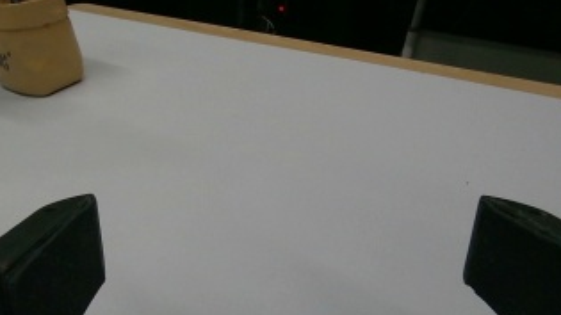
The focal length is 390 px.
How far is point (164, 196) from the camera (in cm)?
23.2
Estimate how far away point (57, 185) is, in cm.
24.0
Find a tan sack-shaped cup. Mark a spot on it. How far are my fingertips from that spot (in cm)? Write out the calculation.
Where the fingertips would meet: at (279, 216), depth ≈ 11.2 cm
Tan sack-shaped cup: at (25, 29), depth ≈ 30.7 cm
Ahead = object depth - fingertip depth = 30.7 - 11.2 = 19.5 cm
Right of the fingertips ≈ -18.6 cm
Down from the fingertips ≈ -13.8 cm
Distance = sqrt(ahead^2 + right^2 + down^2) = sqrt(19.5^2 + (-18.6)^2 + (-13.8)^2) = 30.3 cm
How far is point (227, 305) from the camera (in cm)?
17.3
